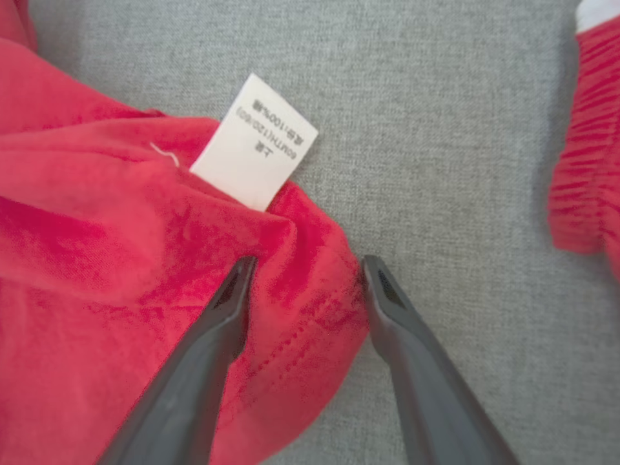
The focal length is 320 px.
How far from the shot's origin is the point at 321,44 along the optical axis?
111 millimetres

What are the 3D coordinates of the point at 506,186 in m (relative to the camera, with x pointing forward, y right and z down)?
(0.091, 0.058, -0.014)

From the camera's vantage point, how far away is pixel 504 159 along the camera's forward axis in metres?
0.09

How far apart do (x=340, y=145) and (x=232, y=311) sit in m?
0.06

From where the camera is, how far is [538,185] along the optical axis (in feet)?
0.29

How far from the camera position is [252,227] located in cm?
9.3

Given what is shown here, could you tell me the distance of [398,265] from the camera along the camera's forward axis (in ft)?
0.31

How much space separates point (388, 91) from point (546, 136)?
4.9 centimetres

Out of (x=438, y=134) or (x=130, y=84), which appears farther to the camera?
(x=130, y=84)

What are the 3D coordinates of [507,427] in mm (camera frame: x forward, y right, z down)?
(86, 56, 55)

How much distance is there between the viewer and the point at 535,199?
0.291ft

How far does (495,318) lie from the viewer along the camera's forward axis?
0.09 meters

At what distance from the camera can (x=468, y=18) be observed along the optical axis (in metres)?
0.10

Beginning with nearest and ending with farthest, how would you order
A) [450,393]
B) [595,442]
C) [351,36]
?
[450,393] < [595,442] < [351,36]

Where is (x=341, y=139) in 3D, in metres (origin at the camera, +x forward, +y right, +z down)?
(0.103, 0.010, -0.031)

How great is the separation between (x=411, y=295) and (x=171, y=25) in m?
0.14

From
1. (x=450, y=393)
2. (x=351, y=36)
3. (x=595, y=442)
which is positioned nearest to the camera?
(x=450, y=393)

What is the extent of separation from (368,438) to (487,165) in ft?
0.29

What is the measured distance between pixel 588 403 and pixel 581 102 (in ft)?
0.27

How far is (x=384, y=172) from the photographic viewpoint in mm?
99

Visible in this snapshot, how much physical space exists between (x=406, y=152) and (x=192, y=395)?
8.6 centimetres

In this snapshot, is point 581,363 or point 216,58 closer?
point 581,363

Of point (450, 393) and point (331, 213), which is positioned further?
point (331, 213)
